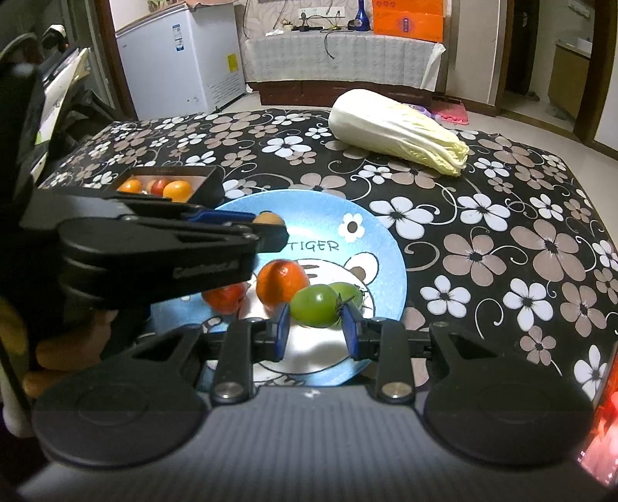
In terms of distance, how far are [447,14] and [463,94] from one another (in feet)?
1.986

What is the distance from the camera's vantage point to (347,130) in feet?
1.237

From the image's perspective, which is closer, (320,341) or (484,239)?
(320,341)

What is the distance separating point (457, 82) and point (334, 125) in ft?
6.032

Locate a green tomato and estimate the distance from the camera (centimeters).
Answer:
(315, 305), 13.2 centimeters

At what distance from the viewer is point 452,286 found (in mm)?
232

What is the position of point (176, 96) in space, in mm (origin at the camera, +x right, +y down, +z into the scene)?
(-982, -1010, 1708)

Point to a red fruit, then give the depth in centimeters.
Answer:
(226, 299), 20.5 centimeters

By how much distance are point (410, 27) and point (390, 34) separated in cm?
13.3

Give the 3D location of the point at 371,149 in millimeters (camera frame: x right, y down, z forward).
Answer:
(82, -125, 389)

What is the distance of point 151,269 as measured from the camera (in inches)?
3.21

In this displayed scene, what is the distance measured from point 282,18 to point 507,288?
7.436ft

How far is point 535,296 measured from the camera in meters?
0.210

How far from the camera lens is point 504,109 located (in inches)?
69.01

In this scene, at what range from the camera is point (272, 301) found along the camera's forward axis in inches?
7.93

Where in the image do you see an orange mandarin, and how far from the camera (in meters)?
(282, 284), 0.200 meters

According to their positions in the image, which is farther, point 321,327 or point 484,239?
point 484,239

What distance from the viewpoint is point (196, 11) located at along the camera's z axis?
1.277m

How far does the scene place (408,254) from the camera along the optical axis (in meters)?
0.263

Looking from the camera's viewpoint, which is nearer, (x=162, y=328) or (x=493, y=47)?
(x=162, y=328)
